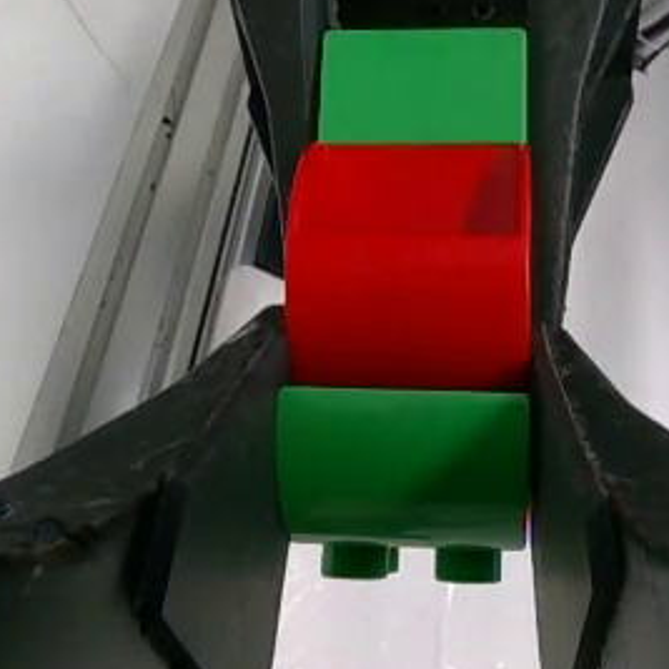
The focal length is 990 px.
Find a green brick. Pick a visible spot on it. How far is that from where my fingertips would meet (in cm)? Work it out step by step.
Where the fingertips would meet: pixel (410, 339), depth ≈ 14.9 cm
Green brick: pixel (397, 83), depth ≈ 15.2 cm
Forward = object depth - fingertip depth = 15.2 - 14.9 = 0.3 cm
Right of the fingertips ≈ -0.2 cm
Down from the fingertips ≈ -3.9 cm
Straight-line distance = √(forward² + right² + down²) = √(0.3² + (-0.2)² + (-3.9)²) = 3.9 cm
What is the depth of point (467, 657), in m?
0.485
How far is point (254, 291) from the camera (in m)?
0.493
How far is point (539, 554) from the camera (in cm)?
12.3
